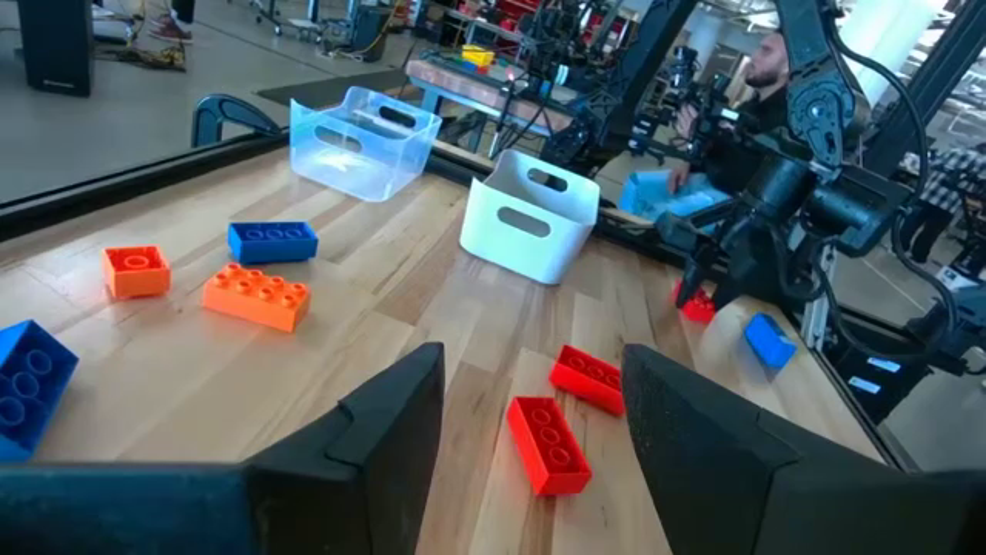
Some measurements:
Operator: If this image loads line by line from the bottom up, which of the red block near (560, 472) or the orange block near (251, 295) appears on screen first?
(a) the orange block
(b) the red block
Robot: b
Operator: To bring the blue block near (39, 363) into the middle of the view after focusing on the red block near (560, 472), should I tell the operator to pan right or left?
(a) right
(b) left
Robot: b
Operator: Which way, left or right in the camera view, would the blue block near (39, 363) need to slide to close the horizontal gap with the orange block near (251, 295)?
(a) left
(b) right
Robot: b
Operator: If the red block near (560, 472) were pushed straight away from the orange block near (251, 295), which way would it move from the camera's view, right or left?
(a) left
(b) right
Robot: b
